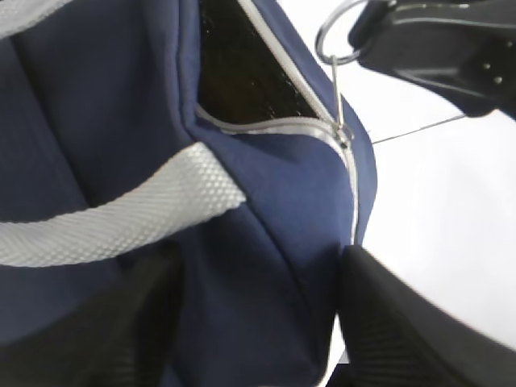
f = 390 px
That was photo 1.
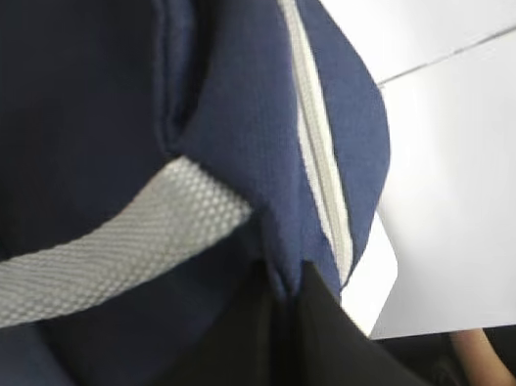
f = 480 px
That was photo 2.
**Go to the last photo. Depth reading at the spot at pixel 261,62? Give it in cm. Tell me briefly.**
Estimated at 11.0 cm.

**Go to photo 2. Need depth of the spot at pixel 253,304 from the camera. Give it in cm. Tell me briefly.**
10.0 cm from the camera.

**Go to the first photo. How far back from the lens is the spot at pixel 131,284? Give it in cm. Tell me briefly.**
Depth: 9.5 cm.

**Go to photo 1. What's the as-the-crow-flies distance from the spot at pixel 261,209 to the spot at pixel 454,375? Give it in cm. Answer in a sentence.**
That's roughly 5.7 cm.

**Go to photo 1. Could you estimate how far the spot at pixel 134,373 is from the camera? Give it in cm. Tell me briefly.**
Looks like 8.6 cm.

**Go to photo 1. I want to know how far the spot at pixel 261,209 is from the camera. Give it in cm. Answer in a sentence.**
I'd estimate 10.5 cm.

